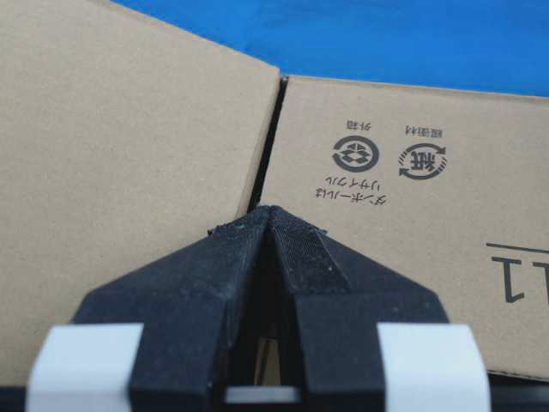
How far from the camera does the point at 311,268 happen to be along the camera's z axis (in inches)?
3.82

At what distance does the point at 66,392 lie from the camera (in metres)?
0.065

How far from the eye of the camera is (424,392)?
0.065m

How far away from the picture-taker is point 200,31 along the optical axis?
15.27 inches

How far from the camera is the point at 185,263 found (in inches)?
3.83
